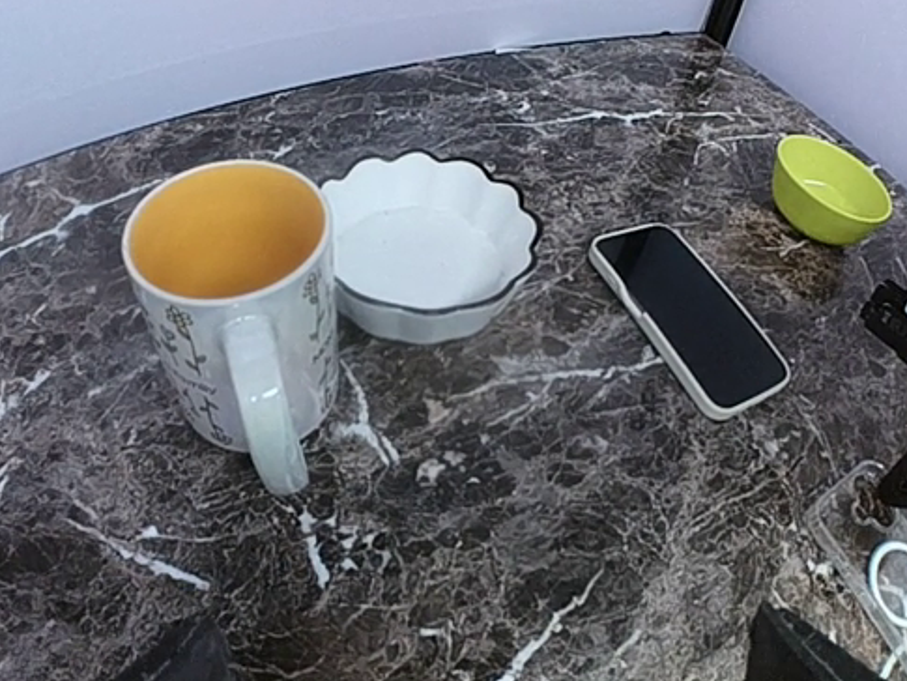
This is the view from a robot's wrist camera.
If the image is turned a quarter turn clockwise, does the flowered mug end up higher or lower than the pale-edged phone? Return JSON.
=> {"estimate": "higher"}
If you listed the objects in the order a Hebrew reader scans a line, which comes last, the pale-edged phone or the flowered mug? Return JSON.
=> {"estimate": "the flowered mug"}
